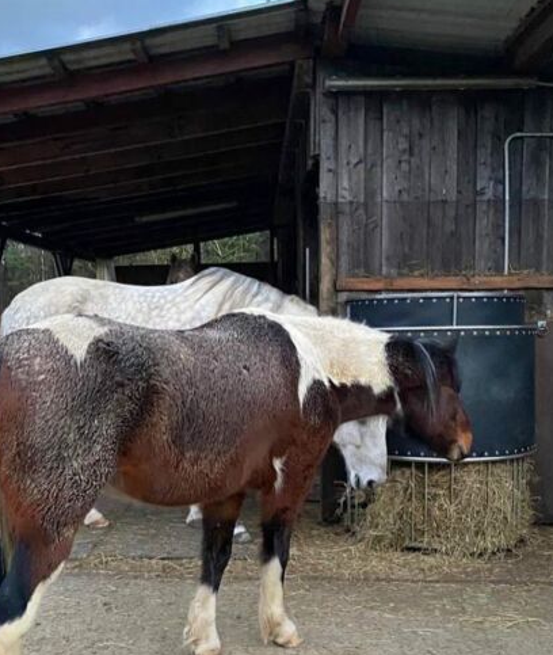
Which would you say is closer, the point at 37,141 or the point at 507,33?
the point at 507,33

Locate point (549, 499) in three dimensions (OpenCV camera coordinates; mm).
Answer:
(1855, 1179, 5120)

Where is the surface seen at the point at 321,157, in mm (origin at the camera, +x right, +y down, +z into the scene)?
(297, -1128, 5150)

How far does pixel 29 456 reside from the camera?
2289mm

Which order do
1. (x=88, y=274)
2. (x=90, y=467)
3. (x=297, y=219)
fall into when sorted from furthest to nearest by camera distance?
1. (x=88, y=274)
2. (x=297, y=219)
3. (x=90, y=467)

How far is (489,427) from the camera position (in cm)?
454

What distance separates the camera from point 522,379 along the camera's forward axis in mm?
4656

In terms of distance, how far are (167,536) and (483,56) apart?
151 inches

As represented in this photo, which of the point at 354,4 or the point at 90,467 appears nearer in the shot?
the point at 90,467

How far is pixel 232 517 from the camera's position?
3097 millimetres

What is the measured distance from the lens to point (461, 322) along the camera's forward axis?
14.8ft

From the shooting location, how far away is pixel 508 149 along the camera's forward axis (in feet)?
17.1

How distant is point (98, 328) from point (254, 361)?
707mm

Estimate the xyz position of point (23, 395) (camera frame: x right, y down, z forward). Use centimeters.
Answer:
(-81, 22, 232)

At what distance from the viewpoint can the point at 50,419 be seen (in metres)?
2.31

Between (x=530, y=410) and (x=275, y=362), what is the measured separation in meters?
2.32

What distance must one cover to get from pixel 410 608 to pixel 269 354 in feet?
5.16

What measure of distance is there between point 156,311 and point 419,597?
264 centimetres

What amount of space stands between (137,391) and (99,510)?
3552mm

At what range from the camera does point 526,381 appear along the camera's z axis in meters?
4.69

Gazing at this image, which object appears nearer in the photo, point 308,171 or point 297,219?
point 308,171

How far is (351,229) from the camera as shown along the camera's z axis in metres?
5.15

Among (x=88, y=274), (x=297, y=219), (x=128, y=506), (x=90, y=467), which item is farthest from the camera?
(x=88, y=274)
